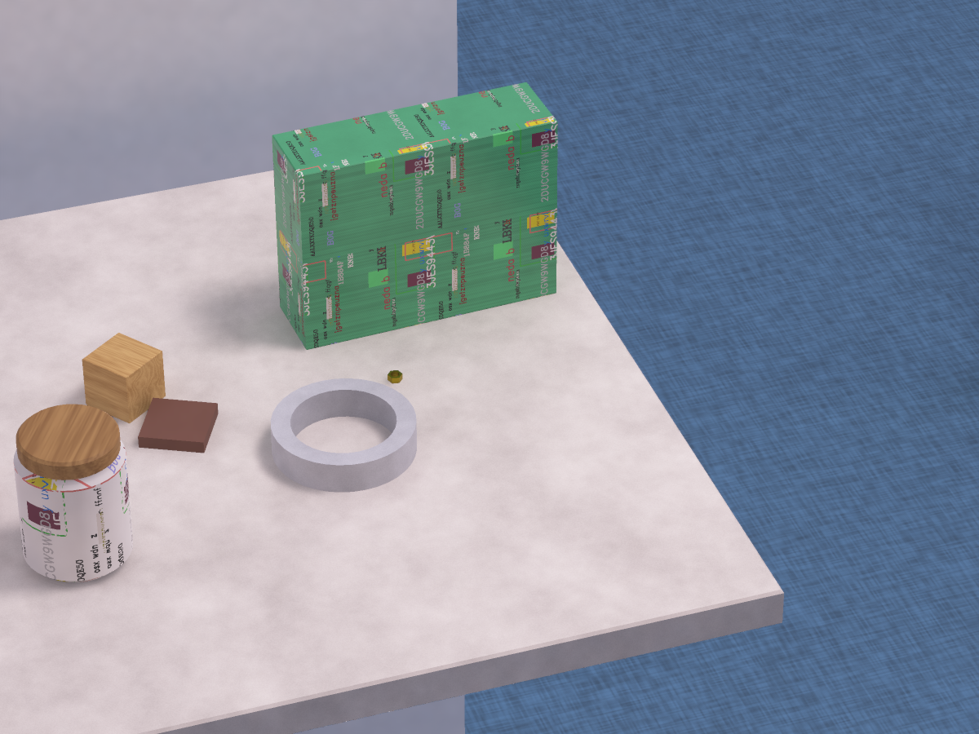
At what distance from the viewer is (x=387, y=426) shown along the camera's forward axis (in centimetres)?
253.5

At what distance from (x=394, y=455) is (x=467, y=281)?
0.690ft

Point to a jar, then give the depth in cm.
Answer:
(73, 493), 234.3 cm

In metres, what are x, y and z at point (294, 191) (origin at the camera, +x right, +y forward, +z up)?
(-0.142, 2.548, 0.128)

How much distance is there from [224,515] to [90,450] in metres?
0.14

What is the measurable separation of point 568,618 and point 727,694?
136.2 cm

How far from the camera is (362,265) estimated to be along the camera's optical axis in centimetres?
259.1

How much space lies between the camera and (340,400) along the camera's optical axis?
254.0 centimetres

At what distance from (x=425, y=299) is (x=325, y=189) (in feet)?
0.46

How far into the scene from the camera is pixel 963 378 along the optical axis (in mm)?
4157

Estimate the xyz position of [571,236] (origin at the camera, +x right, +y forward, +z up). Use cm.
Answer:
(10.3, 440.8, 16.3)

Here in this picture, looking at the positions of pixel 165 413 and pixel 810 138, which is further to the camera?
pixel 810 138

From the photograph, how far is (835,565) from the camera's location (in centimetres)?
387.3

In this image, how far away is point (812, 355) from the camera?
419.8 centimetres

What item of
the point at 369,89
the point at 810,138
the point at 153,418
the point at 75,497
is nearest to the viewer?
the point at 75,497

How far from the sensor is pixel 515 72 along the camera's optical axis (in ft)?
15.53

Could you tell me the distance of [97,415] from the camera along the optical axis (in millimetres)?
2376

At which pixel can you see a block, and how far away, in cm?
(123, 377), 251.9 cm

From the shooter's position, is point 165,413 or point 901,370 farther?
point 901,370
